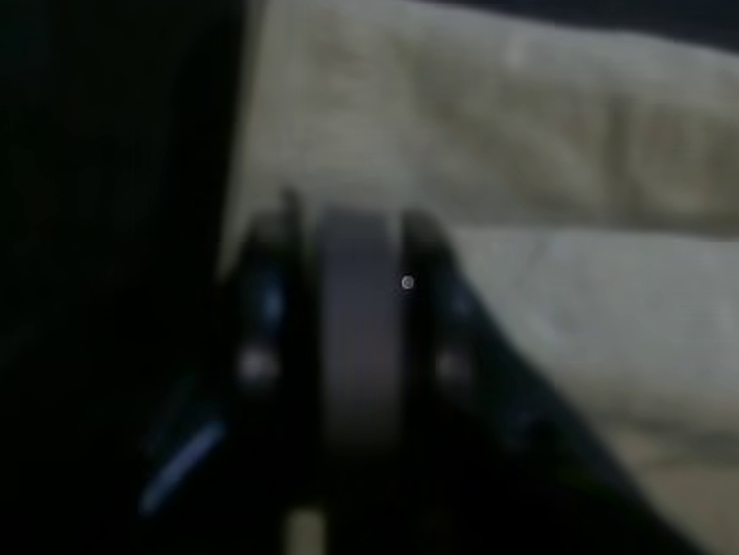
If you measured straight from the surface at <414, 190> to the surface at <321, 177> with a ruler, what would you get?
1.4 centimetres
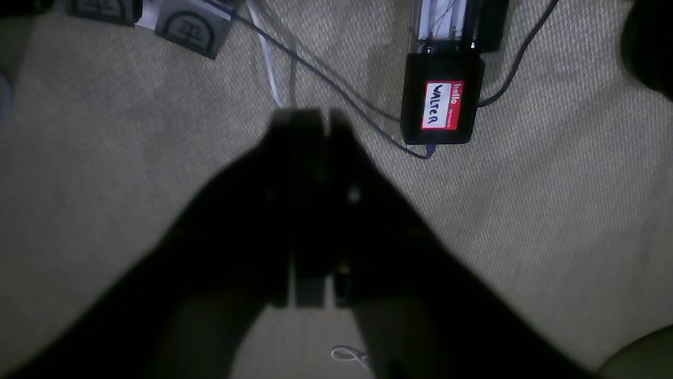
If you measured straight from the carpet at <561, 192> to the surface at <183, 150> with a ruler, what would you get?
62.0 centimetres
